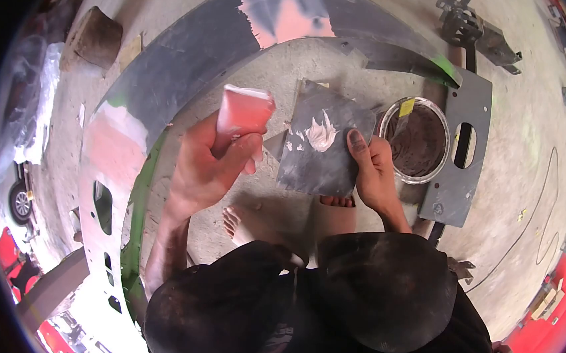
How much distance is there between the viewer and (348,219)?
535 millimetres

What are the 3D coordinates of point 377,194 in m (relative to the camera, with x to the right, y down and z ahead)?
(0.112, 0.022, 0.223)

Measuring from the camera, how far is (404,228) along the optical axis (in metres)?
0.255

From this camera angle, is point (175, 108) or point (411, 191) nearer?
point (175, 108)

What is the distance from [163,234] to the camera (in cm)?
21.7

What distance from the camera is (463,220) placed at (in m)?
0.401

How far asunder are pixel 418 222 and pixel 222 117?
64.1cm

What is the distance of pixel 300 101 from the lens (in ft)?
0.773

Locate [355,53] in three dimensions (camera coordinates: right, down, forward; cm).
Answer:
(19.4, -34.4, 46.7)

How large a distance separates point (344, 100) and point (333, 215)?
0.384m

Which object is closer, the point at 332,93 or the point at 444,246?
the point at 332,93

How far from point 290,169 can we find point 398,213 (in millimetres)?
163

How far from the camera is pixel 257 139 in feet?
0.682

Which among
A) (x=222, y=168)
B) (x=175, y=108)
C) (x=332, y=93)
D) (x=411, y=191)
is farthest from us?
(x=411, y=191)

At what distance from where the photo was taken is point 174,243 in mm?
238

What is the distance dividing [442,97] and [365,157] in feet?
1.564

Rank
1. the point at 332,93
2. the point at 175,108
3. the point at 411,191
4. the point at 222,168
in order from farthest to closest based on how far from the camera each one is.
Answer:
the point at 411,191 → the point at 175,108 → the point at 332,93 → the point at 222,168

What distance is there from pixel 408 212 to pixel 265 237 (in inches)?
17.61

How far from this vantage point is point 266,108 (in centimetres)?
18.0

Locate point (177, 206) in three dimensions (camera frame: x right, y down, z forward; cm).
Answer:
(-11.4, 3.1, 19.8)

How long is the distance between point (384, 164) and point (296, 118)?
11.9 cm

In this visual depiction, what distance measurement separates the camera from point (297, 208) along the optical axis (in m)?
0.577
